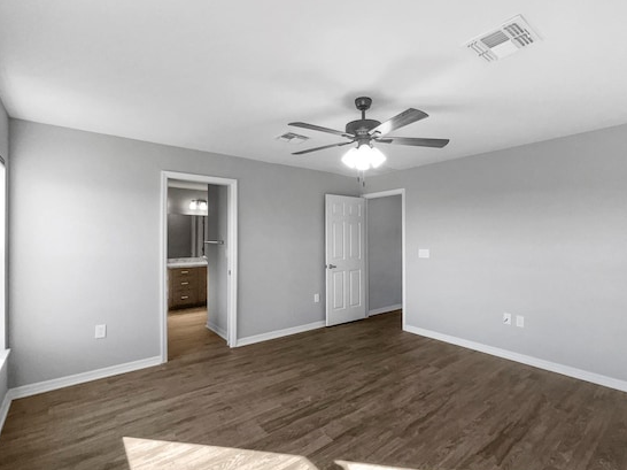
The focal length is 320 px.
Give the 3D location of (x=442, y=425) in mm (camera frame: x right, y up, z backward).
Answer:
(970, -1416, -2350)

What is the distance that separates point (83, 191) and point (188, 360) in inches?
82.8

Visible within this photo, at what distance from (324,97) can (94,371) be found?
3.38 m

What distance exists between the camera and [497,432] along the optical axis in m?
2.26

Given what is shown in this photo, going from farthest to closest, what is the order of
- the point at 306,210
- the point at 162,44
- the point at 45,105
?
the point at 306,210
the point at 45,105
the point at 162,44

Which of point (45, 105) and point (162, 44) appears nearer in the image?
point (162, 44)

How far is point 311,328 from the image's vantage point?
4788 mm

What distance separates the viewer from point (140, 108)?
8.57 feet

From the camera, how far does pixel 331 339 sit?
14.2 ft

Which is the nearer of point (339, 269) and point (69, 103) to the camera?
point (69, 103)

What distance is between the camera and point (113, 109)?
2645 mm

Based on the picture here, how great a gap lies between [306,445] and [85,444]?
1.49 meters

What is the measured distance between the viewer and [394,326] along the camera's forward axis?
15.9 feet

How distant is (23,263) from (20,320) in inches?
19.4

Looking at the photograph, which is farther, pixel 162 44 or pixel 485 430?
pixel 485 430

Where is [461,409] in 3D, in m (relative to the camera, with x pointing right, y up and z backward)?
(1.21, -1.42, -2.56)

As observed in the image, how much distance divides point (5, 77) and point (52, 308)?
198 centimetres

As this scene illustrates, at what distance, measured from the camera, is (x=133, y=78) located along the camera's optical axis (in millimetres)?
2115

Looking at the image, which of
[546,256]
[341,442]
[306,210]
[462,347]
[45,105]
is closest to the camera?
[341,442]

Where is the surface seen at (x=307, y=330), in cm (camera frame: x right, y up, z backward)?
(-8, -141, -473)

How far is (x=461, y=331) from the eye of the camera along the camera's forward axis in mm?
4046

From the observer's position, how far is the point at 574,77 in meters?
1.97

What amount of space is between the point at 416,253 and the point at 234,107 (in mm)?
3236
